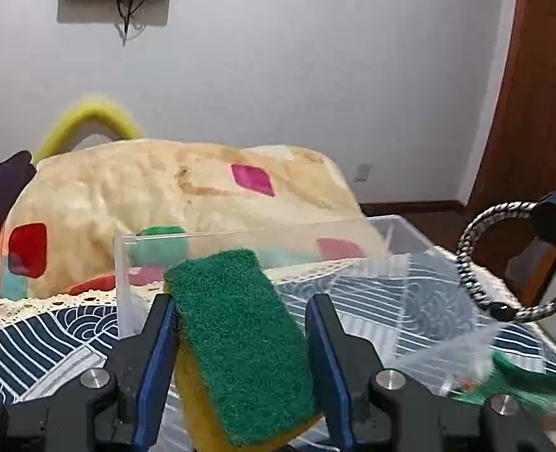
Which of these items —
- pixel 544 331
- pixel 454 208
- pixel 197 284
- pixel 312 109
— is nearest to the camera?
pixel 197 284

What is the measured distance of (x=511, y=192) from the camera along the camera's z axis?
1951 mm

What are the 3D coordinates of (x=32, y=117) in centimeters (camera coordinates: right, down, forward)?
(-91.9, -40.2, 121.6)

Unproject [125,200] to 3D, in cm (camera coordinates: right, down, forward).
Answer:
(-25.6, -4.1, 62.2)

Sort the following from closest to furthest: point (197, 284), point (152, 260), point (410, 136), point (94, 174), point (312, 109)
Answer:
1. point (197, 284)
2. point (152, 260)
3. point (94, 174)
4. point (312, 109)
5. point (410, 136)

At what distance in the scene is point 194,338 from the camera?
10.4cm

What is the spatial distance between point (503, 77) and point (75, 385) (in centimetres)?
248.2

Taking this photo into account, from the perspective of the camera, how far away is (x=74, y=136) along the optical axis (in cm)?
130.1

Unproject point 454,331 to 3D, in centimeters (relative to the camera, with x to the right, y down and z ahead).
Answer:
(14.6, 8.8, 29.2)

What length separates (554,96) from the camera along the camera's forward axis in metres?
1.588

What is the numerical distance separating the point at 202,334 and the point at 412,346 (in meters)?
0.253

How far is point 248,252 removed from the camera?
0.127m

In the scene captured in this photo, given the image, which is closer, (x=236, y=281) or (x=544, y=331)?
(x=236, y=281)

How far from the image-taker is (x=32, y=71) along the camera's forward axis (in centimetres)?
113.3

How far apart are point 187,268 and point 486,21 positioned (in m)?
2.388

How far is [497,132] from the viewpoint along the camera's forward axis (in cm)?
202.6

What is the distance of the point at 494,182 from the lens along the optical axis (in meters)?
2.079

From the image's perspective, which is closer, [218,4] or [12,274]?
[12,274]

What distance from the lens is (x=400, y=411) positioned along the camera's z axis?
7.0 centimetres

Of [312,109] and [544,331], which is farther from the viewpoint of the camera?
[312,109]

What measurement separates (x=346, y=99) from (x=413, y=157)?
596 millimetres

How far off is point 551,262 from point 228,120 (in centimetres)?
139.8

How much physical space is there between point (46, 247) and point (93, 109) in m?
0.950
